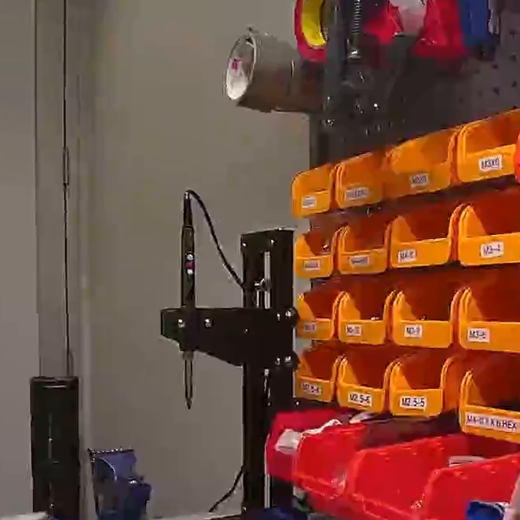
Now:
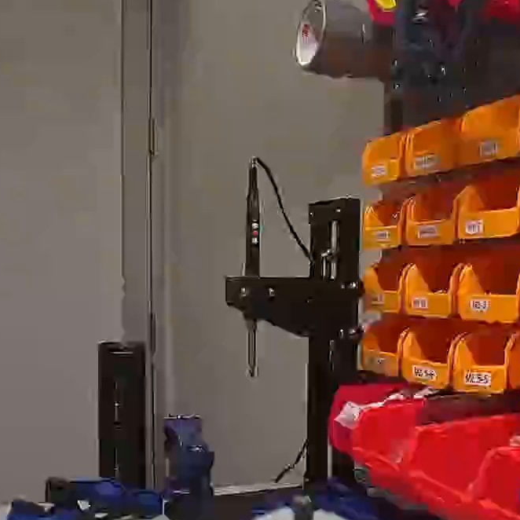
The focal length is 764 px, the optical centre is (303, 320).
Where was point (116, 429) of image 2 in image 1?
[51, 464]
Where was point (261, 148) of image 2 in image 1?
[189, 180]
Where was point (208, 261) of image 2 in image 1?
[133, 293]
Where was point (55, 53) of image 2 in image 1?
out of view
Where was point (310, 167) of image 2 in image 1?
[230, 197]
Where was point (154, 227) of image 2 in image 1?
[71, 258]
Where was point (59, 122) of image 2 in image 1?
out of view
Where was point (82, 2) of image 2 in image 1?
out of view
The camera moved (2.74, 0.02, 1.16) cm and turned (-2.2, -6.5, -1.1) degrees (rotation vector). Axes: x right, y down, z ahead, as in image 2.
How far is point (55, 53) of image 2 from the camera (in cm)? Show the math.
Same point in image 1: out of view, so can't triangulate
Depth by eye ≈ 235.6 cm
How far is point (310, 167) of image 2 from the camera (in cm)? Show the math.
Same point in image 1: (230, 197)
Lens distortion: small
With the camera's turn undone = (230, 197) rotated by (2.2, 6.5, 1.1) degrees = (319, 167)
Shift in x = 319 − 310 = 9 px, too small to triangulate
Depth by eye ≈ 145.3 cm
